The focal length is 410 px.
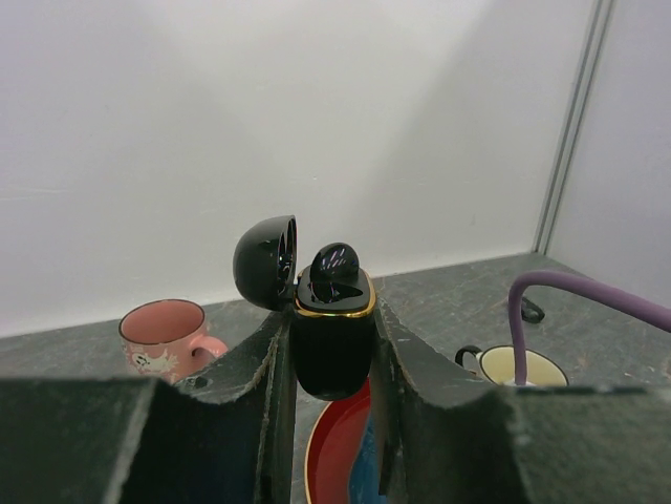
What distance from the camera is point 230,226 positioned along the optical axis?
0.692m

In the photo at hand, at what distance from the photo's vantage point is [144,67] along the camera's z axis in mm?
557

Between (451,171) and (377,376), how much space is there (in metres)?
0.777

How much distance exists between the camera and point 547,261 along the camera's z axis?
93.1cm

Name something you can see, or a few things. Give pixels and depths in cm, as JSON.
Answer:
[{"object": "charging case", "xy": [330, 352], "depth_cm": 11.1}]

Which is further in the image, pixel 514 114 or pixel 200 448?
pixel 514 114

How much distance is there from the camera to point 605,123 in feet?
2.736

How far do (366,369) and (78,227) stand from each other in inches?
24.78

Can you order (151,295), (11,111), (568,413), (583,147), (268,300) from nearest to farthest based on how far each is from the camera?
(568,413) < (268,300) < (11,111) < (151,295) < (583,147)

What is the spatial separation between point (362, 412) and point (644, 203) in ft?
2.280

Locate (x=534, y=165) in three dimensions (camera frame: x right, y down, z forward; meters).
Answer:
(0.429, -0.196, 0.910)

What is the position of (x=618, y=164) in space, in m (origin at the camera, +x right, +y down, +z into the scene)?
(0.556, -0.179, 0.818)

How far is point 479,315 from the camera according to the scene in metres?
0.700

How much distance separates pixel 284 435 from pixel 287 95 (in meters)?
0.628

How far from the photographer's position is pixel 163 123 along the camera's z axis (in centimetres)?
59.3

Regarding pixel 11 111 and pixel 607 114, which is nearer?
pixel 11 111

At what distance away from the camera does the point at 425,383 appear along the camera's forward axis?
0.249 ft

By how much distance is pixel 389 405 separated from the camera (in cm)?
8.5
